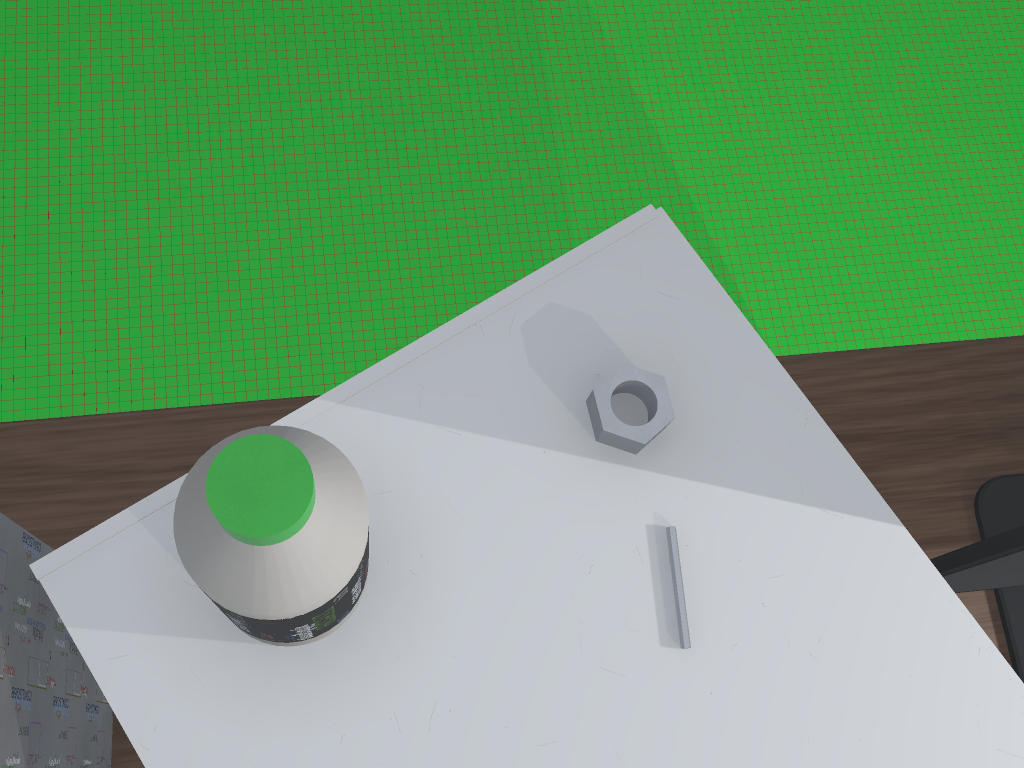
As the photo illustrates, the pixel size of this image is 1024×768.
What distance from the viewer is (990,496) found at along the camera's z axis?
0.80 metres

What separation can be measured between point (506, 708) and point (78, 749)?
0.29 metres

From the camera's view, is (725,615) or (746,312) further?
(746,312)

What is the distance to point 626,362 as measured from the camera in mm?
497

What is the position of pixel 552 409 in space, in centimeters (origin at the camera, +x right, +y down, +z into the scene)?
(1.8, 1.1, 48.6)

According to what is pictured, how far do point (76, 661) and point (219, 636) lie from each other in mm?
216

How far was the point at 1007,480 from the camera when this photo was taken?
2.655 ft

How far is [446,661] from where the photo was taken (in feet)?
1.46

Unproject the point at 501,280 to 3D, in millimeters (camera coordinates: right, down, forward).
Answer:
(-16, -163, 1752)

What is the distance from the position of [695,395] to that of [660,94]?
4.920ft

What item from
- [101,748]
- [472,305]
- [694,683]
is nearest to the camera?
[694,683]

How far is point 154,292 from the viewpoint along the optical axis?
1.68 m

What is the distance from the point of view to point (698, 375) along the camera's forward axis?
0.50 metres

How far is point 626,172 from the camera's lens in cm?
184.3

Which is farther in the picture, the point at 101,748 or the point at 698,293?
the point at 101,748

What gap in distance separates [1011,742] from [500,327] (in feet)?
0.91

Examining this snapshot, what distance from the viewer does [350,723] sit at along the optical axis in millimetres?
434

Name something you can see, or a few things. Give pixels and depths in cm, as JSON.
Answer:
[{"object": "bottle", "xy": [276, 533], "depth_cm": 31.1}]
